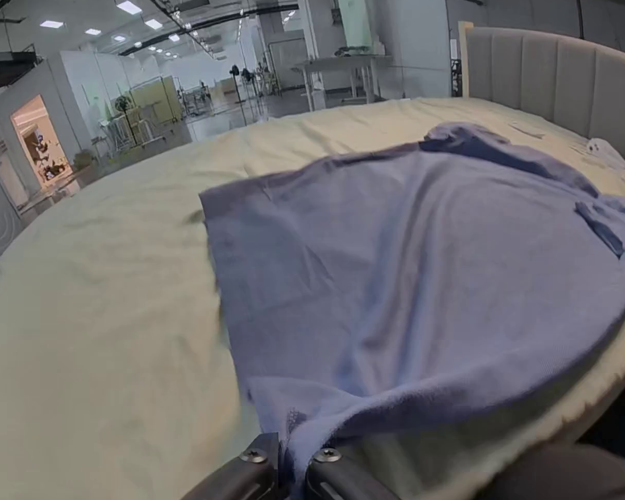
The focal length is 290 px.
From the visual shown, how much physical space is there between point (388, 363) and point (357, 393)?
3.1cm

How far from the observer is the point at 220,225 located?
0.360 metres

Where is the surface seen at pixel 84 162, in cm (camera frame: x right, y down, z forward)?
(-512.0, -231.6, 532.6)

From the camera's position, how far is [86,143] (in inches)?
209.29

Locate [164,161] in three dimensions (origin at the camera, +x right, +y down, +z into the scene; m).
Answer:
(-0.451, -0.296, 0.830)

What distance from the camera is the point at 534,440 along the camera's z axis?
0.372 ft

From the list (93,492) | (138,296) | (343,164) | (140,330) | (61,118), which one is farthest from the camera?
(61,118)

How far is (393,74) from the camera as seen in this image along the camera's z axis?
351.9 centimetres

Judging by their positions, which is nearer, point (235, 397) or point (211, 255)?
point (235, 397)

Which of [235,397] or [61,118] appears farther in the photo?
[61,118]

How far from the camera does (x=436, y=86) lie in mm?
2703

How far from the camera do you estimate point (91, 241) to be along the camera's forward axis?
17.26 inches

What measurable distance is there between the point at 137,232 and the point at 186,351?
0.972ft

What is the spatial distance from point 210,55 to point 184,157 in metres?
6.903

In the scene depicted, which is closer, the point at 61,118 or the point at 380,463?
the point at 380,463

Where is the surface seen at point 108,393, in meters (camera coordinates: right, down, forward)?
(-0.165, 0.109, 0.178)

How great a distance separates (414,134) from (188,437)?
0.699m

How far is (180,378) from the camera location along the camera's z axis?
0.185 metres

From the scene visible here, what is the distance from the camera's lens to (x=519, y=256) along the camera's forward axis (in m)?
0.252

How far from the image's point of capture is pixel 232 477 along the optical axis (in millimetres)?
63

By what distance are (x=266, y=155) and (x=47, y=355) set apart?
0.533m

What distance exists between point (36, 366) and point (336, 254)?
1.153 feet

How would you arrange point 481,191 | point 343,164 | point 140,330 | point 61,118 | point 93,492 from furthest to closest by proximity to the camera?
point 61,118, point 343,164, point 481,191, point 140,330, point 93,492
